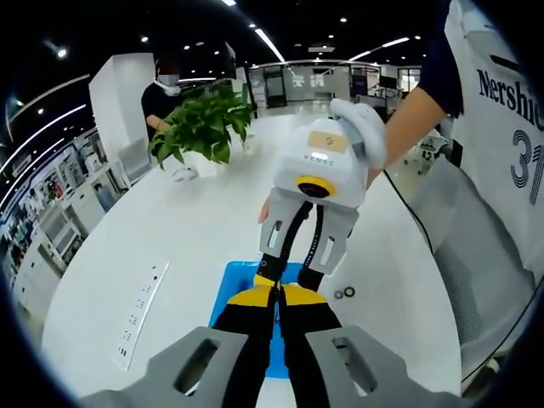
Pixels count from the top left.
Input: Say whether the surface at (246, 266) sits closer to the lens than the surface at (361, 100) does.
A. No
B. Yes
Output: B
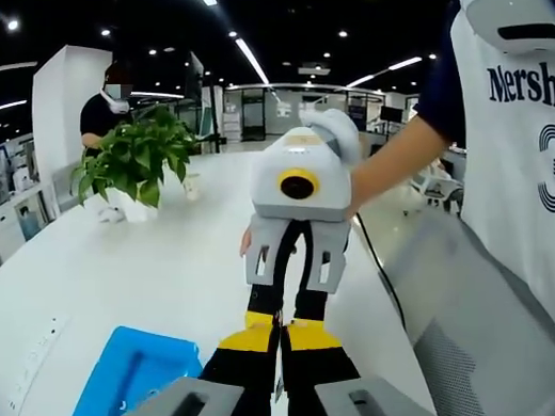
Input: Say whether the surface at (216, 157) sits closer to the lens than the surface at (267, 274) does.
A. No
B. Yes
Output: A
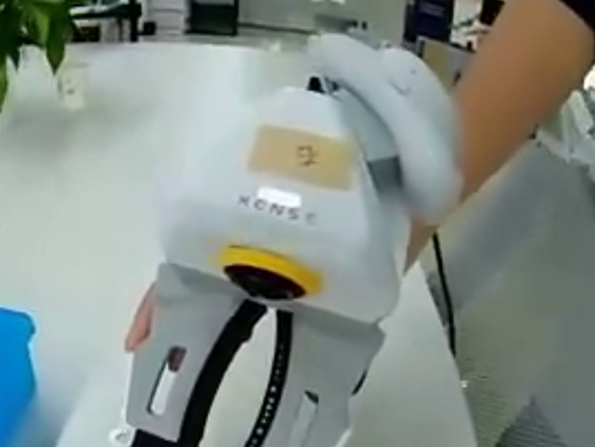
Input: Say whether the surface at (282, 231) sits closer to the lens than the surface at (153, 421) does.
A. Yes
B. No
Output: A
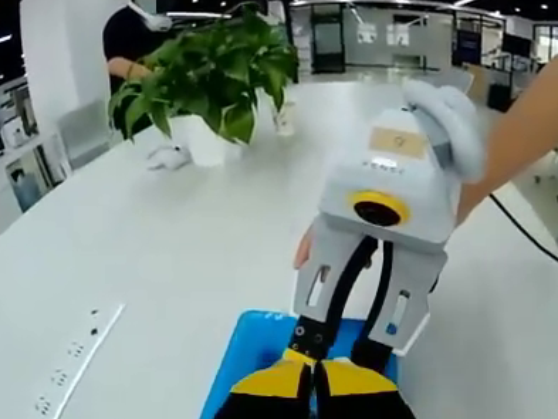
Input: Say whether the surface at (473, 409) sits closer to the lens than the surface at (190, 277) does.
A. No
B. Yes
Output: B
